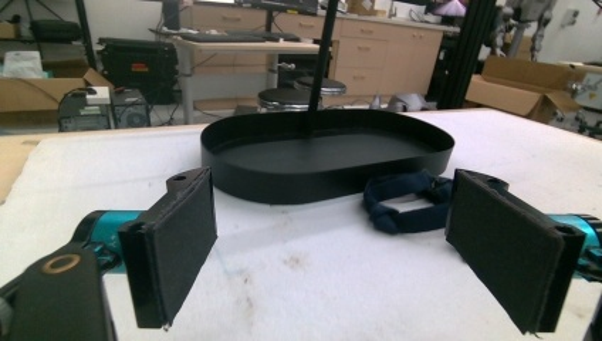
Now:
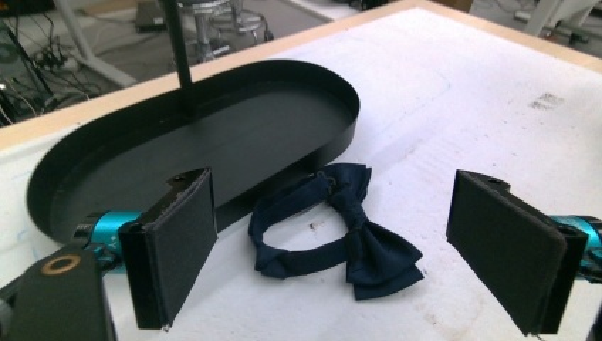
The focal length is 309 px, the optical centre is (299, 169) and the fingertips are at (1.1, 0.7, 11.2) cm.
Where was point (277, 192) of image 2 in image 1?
[385, 177]
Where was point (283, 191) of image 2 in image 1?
[390, 177]
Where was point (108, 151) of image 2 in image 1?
[244, 141]
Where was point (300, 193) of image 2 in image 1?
[407, 180]
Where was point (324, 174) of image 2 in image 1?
[427, 171]
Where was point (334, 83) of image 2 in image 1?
[428, 130]
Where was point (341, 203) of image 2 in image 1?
[444, 196]
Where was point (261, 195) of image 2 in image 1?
[371, 177]
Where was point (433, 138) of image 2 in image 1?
[525, 182]
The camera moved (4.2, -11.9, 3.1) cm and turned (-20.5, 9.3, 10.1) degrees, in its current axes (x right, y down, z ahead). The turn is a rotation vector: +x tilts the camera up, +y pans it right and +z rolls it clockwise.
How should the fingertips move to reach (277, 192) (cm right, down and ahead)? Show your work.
Same point in image 1: (385, 177)
Lens distortion: small
Corrected for the turn = (385, 177) rotated by (20.5, -9.3, -10.1) degrees = (326, 53)
Disparity in y = 53 - 192 = -139 px
Pixels from centre = 53 - 169 = -116 px
Depth = (focal length * move down - pixels from centre * move ahead) / disparity = (309 * (-11.9) - (-116) * 3.1) / (-139) = (-3677.1 - (-359.6)) / (-139) = -3317.5 / (-139) = 23.9 cm
Right of the camera = (x - centre x) * depth / focal length = (277 - 299) * 23.9 / 309 = -1.7 cm
Down from the camera = (y - centre y) * depth / focal length = (192 - 169) * 23.9 / 309 = 1.8 cm
Offset = (right, down, depth) - fingertips = (-1.7, 1.8, 23.9) - (1.1, 0.7, 11.2) = (-2.8, 1.1, 12.7) cm
Is that point where the fingertips would close? no
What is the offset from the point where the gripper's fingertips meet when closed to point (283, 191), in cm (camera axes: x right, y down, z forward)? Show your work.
Same point in image 1: (390, 177)
Lens distortion: small
Corrected for the turn = (390, 177) rotated by (20.5, -9.3, -10.1) degrees = (331, 52)
Disparity in y = 52 - 191 = -139 px
Pixels from centre = 52 - 169 = -117 px
Depth = (focal length * move down - pixels from centre * move ahead) / disparity = (309 * (-11.9) - (-117) * 3.1) / (-139) = (-3677.1 - (-362.7)) / (-139) = -3314.4 / (-139) = 23.8 cm
Right of the camera = (x - centre x) * depth / focal length = (283 - 299) * 23.8 / 309 = -1.2 cm
Down from the camera = (y - centre y) * depth / focal length = (191 - 169) * 23.8 / 309 = 1.7 cm
Offset = (right, down, depth) - fingertips = (-1.2, 1.7, 23.8) - (1.1, 0.7, 11.2) = (-2.3, 1.0, 12.6) cm
Is that point where the fingertips would close? no
